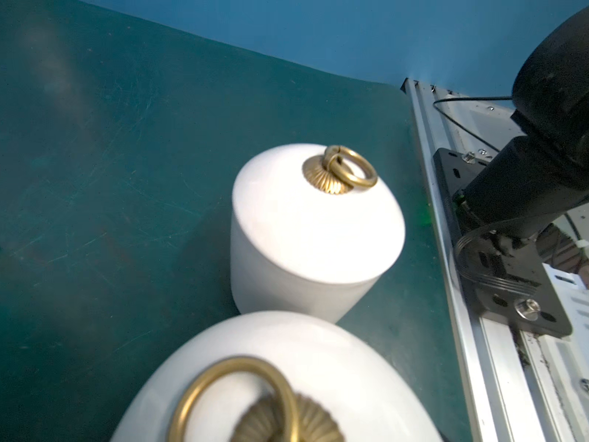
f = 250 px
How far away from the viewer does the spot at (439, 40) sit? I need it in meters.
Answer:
0.421 m.
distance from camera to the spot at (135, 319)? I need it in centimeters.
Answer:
12.8 cm.
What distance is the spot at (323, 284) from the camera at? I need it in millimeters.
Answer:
88 mm.
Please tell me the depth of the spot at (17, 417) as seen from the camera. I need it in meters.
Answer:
0.092 m.
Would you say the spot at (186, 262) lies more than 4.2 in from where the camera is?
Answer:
Yes.
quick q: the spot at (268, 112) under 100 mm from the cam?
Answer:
No.
